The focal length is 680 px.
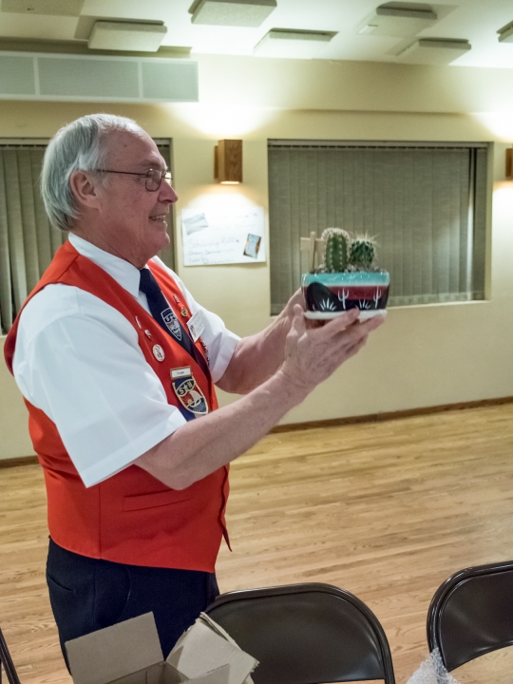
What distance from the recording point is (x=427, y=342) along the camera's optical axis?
18.0 feet

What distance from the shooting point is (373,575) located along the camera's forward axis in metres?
2.86

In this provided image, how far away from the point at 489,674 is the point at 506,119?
457 centimetres

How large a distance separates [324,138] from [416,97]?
2.74 ft

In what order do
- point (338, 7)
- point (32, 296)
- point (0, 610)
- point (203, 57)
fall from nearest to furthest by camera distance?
point (32, 296) < point (0, 610) < point (338, 7) < point (203, 57)

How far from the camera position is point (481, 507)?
11.7 feet

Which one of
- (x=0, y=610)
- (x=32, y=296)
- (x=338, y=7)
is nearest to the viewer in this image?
(x=32, y=296)

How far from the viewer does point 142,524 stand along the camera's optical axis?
3.94 ft

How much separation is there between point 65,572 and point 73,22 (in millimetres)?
3588

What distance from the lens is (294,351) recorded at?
42.3 inches

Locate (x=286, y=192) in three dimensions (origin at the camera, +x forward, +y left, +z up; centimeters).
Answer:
(508, -22, 112)

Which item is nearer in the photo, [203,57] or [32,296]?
[32,296]

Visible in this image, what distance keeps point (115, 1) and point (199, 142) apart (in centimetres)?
129

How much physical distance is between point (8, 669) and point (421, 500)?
2.88 meters

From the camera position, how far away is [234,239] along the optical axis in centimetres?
488

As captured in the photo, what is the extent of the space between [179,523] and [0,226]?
12.2 feet

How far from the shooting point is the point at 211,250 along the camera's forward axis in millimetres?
4824

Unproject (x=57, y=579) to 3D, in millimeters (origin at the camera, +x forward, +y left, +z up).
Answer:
(1270, 374, -447)

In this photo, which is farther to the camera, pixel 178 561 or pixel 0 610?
pixel 0 610

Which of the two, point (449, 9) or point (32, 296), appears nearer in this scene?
point (32, 296)

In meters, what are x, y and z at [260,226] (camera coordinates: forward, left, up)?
(4.94, -0.03, 0.84)

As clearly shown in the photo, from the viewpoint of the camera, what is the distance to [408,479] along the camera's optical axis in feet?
13.2

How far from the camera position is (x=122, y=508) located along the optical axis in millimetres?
1186
